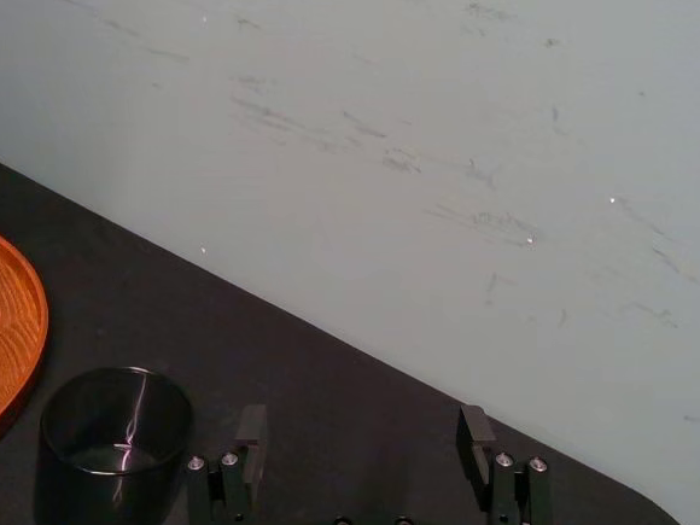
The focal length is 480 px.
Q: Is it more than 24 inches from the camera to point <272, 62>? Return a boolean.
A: False
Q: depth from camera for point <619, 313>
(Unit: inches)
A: Approximately 14.9 inches
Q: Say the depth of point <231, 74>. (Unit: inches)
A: Approximately 16.2 inches
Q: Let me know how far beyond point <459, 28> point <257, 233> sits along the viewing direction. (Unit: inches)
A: Approximately 3.9 inches
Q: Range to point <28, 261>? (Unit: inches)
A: Approximately 14.0 inches
